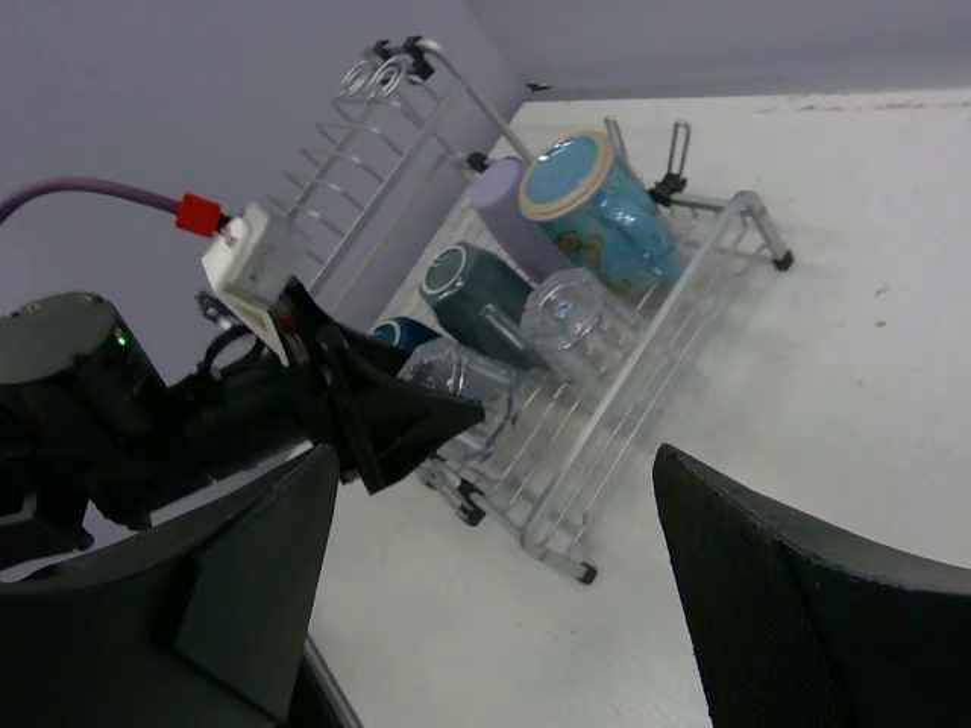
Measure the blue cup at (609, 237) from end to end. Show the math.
True size ≈ 13.4 cm
Endpoints: (548, 150), (645, 289)
Size in pixels = sqrt((645 - 548)^2 + (289 - 150)^2) = 169 px
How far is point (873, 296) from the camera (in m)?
0.42
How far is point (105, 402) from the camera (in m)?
0.26
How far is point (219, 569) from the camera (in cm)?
8.9
